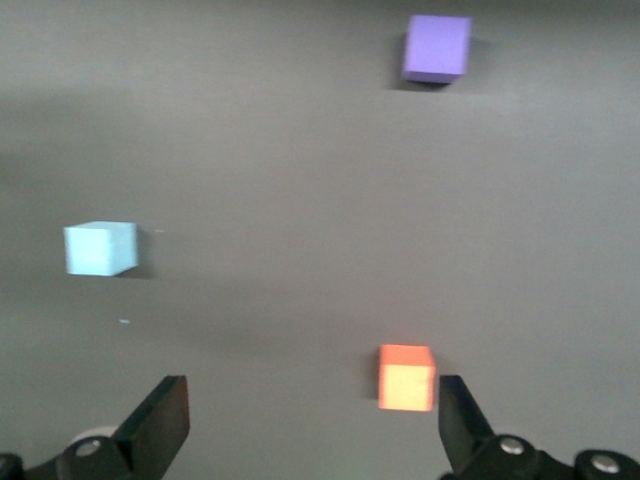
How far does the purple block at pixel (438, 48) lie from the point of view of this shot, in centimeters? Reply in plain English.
Maybe 46.8 centimeters.
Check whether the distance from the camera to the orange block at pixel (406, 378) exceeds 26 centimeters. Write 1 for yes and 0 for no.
1
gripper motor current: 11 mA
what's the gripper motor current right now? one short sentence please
the gripper motor current is 11 mA.
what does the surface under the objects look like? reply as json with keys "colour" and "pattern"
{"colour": "grey", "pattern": "plain"}
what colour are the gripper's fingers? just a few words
black
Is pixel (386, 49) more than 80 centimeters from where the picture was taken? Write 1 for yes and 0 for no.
0
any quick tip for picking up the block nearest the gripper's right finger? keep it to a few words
grip it by two opposite sides
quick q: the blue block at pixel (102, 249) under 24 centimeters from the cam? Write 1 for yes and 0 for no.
0
